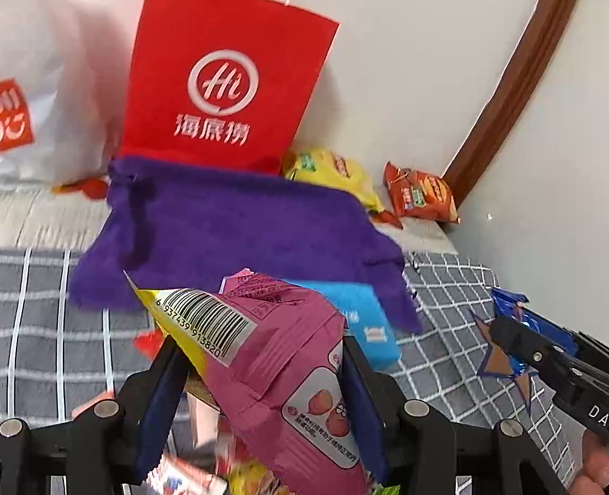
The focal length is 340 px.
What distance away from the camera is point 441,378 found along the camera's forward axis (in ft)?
1.173

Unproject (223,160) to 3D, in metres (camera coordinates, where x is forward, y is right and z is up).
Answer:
(0.439, -0.107, 0.118)

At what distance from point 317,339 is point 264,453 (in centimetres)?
3.8

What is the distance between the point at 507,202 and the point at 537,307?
9.18 inches

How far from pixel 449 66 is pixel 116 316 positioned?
2.224ft

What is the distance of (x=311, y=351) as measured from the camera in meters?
0.096

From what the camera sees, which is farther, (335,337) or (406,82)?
(406,82)

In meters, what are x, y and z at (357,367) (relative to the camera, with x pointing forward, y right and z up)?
(0.094, 0.016, -0.035)

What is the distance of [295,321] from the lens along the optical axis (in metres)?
0.103

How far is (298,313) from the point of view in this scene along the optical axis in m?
0.107

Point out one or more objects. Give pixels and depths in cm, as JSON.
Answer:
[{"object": "red paper bag", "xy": [221, 72], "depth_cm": 35.6}, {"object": "purple cloth", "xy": [244, 238], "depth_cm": 40.4}, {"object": "white plastic bag", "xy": [1, 84], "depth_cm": 21.1}]

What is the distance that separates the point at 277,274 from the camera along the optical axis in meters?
0.381

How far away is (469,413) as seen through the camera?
0.329 m

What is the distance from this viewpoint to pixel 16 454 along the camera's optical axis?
0.137ft

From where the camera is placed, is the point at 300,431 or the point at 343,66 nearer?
the point at 300,431

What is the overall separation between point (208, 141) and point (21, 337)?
0.321 meters

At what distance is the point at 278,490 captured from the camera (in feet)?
0.558

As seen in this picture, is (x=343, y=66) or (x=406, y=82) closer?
(x=343, y=66)
